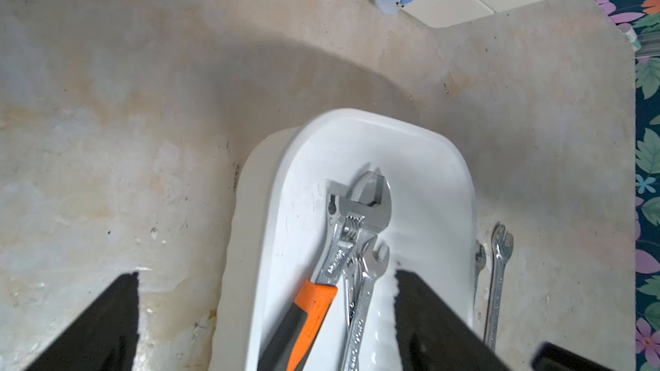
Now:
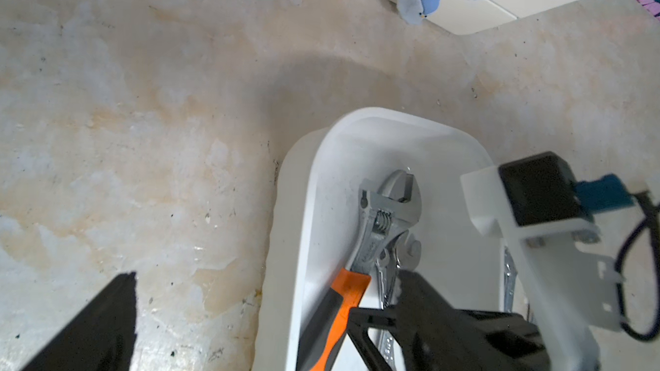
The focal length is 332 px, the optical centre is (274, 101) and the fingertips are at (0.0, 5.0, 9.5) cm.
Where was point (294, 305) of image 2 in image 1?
[253, 324]
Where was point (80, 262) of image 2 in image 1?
out of view
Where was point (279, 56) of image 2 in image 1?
[242, 44]
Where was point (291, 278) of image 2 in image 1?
[251, 295]
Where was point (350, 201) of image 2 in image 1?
[317, 207]
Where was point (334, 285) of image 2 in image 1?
[297, 300]
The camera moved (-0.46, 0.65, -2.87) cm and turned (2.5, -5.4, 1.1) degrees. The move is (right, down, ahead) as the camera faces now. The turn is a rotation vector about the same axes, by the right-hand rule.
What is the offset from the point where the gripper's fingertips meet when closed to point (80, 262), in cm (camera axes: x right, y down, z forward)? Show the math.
Match in image 1: out of view, so can't triangulate
Depth ≈ 18.3 cm
Right of the camera ≈ -10.7 cm
Down from the camera ≈ 8.3 cm
From the fingertips = (right, down, depth) − fingertips = (-10.7, 8.3, 18.3) − (0.0, 5.0, 9.5) = (-10.7, 3.3, 8.8) cm
Between the fingers? no
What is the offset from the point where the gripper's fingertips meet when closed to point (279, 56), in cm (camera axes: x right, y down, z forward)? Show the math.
Match in image 1: (242, 44)
Lens distortion: small
Corrected for the turn = (242, 44) rotated by (-2.5, 5.4, -1.1) degrees = (273, 59)
Shift in x = 273 − 279 = -6 px, too small to triangulate
Depth ≈ 24.7 cm
Right of the camera ≈ 0.4 cm
Down from the camera ≈ -3.1 cm
From the fingertips = (right, down, depth) − fingertips = (0.4, -3.1, 24.7) − (0.0, 5.0, 9.5) = (0.4, -8.1, 15.2) cm
Between the fingers? no
